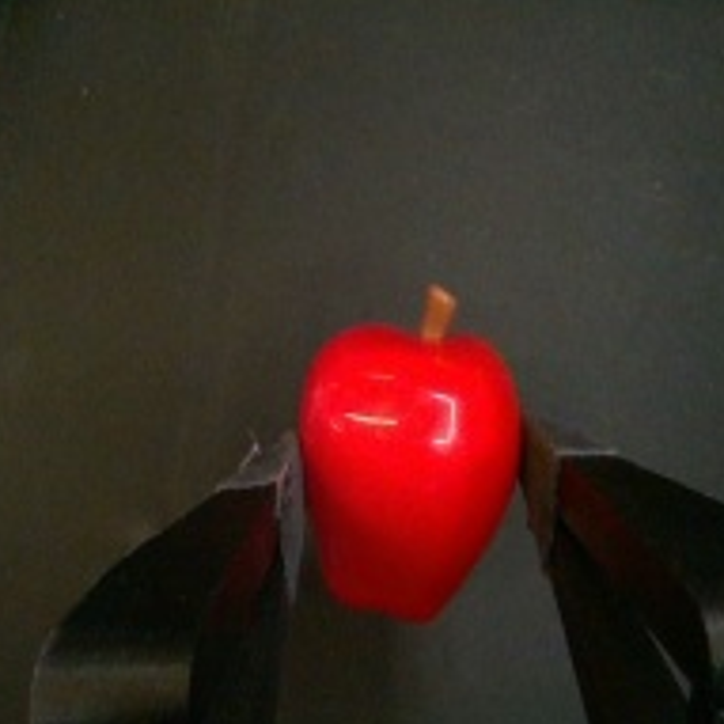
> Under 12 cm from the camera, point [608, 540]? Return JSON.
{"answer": true}
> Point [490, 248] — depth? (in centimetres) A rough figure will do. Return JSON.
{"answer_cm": 25}
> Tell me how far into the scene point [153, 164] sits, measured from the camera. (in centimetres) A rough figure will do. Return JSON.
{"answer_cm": 27}
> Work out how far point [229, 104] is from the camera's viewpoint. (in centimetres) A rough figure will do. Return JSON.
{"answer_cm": 28}
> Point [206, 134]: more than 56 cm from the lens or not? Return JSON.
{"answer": false}
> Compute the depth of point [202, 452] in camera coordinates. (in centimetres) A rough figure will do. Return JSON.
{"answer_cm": 25}
